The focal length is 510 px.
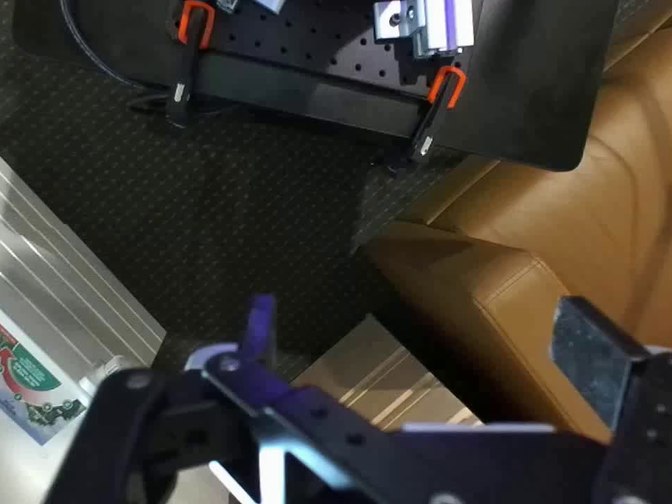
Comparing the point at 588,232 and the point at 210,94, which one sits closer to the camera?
the point at 210,94

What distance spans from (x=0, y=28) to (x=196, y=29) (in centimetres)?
92.4

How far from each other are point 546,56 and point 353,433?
579mm

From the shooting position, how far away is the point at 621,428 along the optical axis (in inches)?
3.55

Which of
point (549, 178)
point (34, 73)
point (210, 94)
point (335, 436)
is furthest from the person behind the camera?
point (34, 73)

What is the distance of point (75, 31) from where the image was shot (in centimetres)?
47.7

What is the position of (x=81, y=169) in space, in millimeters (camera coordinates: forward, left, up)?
(1178, 591, 193)

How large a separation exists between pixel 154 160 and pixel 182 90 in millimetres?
789

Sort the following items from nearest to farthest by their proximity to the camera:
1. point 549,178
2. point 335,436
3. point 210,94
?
point 335,436 < point 210,94 < point 549,178

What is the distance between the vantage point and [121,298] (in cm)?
99.3

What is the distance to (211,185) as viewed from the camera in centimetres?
123.6

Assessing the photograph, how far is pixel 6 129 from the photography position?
1139 mm

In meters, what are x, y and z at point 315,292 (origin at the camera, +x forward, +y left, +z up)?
(1.313, 0.053, -0.103)

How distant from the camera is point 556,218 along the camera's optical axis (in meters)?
0.907

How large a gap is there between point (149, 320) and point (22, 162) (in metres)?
0.499

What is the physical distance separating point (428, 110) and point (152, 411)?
0.497m

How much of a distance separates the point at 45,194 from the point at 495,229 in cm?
99.1

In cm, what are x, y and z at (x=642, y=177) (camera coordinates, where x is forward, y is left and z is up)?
(92.6, -54.2, 13.2)

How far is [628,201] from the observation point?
0.926 meters

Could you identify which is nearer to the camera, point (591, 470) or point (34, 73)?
point (591, 470)

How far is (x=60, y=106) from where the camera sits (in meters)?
1.153

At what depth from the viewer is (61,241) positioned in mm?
944

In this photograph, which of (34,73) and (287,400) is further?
(34,73)
